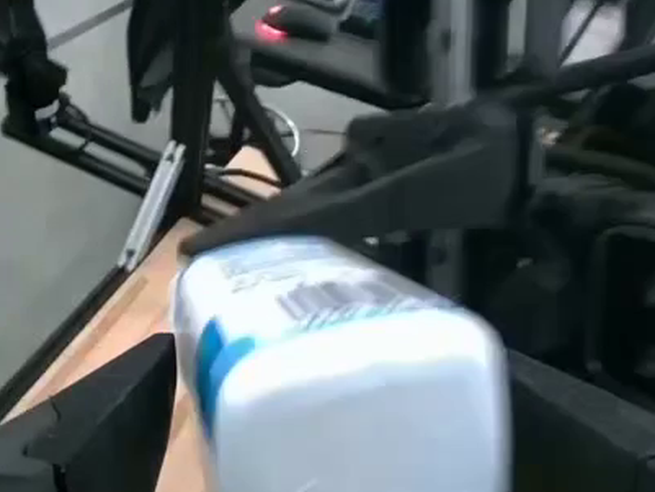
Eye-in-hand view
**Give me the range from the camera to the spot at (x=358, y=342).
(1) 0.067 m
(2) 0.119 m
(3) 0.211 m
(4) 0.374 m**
(1)

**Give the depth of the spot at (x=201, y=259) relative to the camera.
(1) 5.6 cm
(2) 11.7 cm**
(2)

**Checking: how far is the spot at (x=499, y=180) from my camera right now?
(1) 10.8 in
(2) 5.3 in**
(2)

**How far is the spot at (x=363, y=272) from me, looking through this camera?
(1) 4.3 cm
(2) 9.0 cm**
(2)

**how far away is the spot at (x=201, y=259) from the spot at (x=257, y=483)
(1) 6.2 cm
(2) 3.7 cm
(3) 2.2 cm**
(1)

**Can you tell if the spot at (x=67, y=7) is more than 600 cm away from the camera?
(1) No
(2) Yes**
(1)

